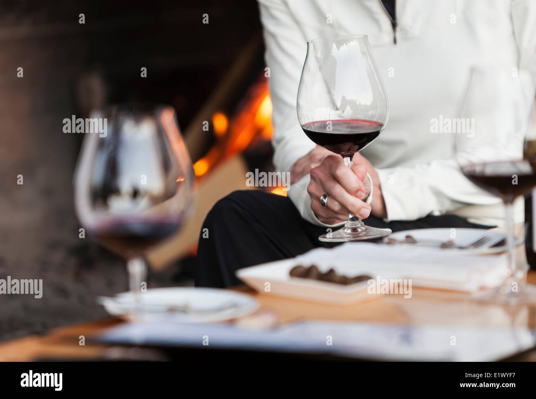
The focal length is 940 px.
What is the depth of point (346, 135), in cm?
123.3
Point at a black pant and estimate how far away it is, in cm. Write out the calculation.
Position in the image: (273, 233)
Edge pixels: (200, 241), (489, 227)
Size in the image = sqrt((489 - 200)**2 + (241 - 227)**2) = 289 px
True size ~ 44.1 cm
Depth = focal length * true size / size in the image = 940 * 44.1 / 289 = 143.4 cm
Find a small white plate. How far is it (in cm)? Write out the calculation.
Position in the image: (183, 300)
Edge pixels: (98, 301), (257, 304)
Size in the image = sqrt((257 - 98)**2 + (304 - 301)**2) = 159 px
True size ~ 15.1 cm
Depth = focal length * true size / size in the image = 940 * 15.1 / 159 = 89.3 cm
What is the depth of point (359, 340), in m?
0.826
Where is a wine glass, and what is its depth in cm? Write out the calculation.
Position in the image: (133, 182)
Edge pixels: (135, 313), (137, 104)
Size in the image = sqrt((137 - 135)**2 + (313 - 104)**2) = 209 px
True size ~ 17.9 cm
Depth = focal length * true size / size in the image = 940 * 17.9 / 209 = 80.5 cm
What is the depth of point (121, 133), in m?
0.799
